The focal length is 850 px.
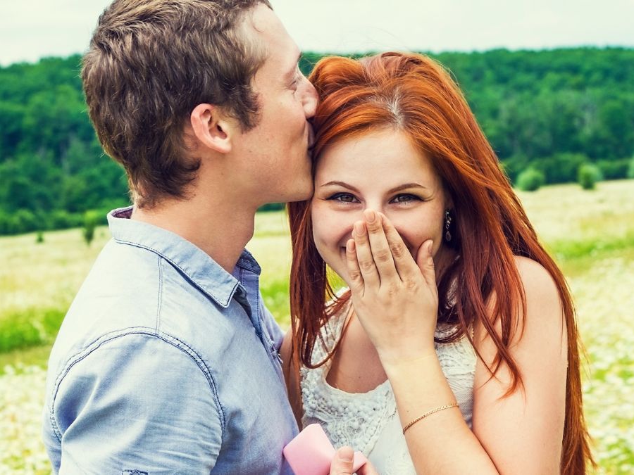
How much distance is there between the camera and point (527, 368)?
113 inches

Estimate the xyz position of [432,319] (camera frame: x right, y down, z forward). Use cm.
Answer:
(39, 28, 289)

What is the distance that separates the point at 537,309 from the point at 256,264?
3.50 feet

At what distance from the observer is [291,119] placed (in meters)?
2.99

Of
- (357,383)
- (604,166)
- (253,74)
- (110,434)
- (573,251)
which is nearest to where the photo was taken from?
(110,434)

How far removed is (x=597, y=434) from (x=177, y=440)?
17.2 feet

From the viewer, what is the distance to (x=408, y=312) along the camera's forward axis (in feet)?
9.34

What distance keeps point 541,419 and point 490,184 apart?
842 mm

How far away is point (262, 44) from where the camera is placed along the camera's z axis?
2.89 m

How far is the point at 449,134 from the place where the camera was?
304 cm

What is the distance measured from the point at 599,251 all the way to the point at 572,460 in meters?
16.5

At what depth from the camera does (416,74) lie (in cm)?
318

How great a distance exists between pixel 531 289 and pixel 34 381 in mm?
8722

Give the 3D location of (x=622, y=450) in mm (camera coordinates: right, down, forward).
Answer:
(2291, 1602, 6467)

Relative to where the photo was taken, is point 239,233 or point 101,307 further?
point 239,233

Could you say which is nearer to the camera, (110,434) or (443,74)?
(110,434)

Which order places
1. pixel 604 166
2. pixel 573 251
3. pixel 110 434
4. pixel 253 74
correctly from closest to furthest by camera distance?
pixel 110 434 → pixel 253 74 → pixel 573 251 → pixel 604 166

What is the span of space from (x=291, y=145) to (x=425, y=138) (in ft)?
1.53

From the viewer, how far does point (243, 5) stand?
2.86 meters

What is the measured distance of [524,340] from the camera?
9.51 ft

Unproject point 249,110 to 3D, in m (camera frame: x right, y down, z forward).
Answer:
(-0.23, -0.43, 2.88)

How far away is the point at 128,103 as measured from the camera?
2774 mm

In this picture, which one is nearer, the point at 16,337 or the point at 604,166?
the point at 16,337
